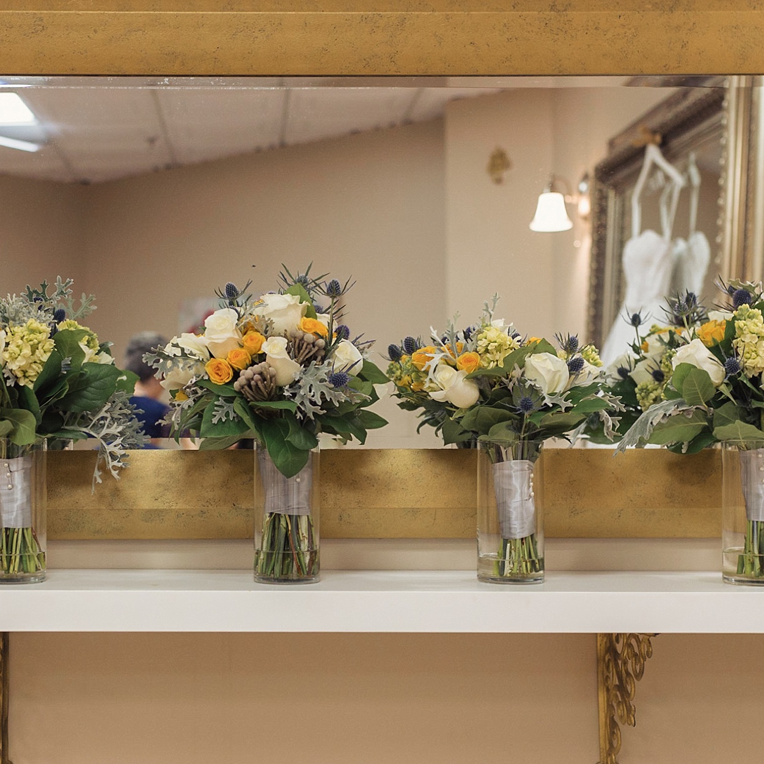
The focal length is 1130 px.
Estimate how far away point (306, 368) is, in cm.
142.1
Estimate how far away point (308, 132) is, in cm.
161.9
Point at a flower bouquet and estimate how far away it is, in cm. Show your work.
Position in the image: (274, 402)
Opposite edges: (282, 274), (290, 580)
Apparent span = sqrt((290 - 282)^2 + (580 - 274)^2) = 306 px
True span: about 39.1 cm
Depth = focal length * true span / apparent span = 1130 * 39.1 / 306 = 144.4 cm
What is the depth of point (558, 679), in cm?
159.9
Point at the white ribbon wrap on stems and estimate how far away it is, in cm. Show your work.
Position in the image: (514, 499)
Opposite edges: (511, 459), (519, 537)
Apparent span = sqrt((519 - 511)^2 + (537 - 459)^2) = 78 px
True span: about 10.2 cm
Depth = focal length * true span / apparent span = 1130 * 10.2 / 78 = 147.8 cm
